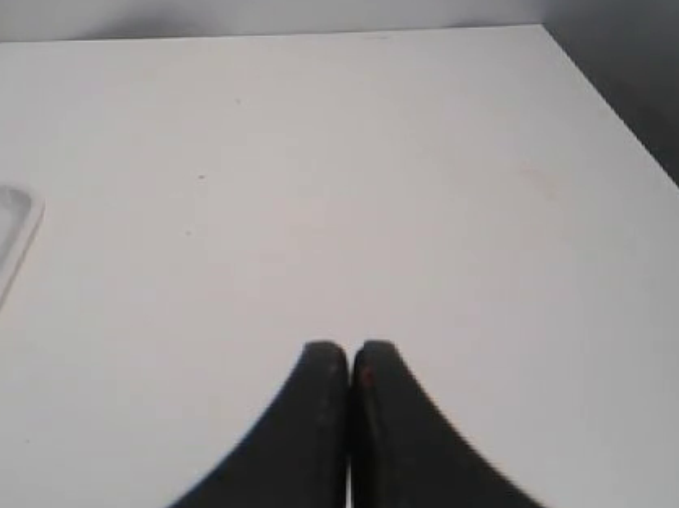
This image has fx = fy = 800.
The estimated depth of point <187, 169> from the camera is 52 centimetres.
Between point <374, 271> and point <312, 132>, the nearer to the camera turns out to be point <374, 271>.
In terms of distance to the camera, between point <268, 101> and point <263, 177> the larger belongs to point <268, 101>.
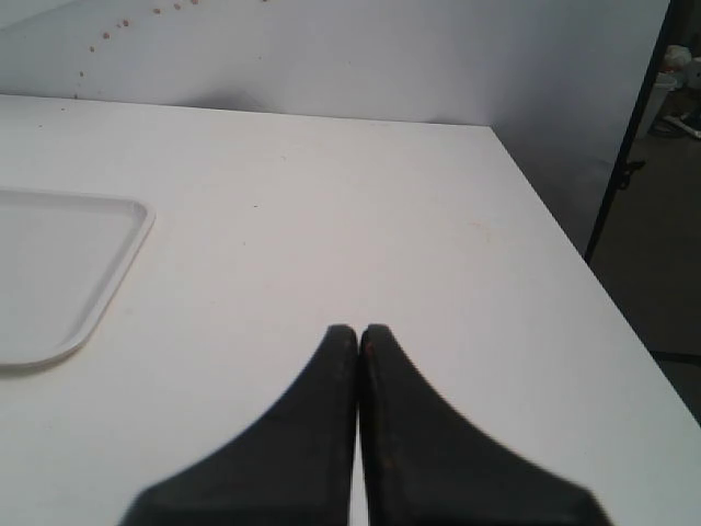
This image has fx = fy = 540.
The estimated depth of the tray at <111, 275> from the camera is 40 centimetres.
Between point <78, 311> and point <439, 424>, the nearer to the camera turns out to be point <439, 424>.
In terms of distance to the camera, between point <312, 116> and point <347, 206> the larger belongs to point <312, 116>.
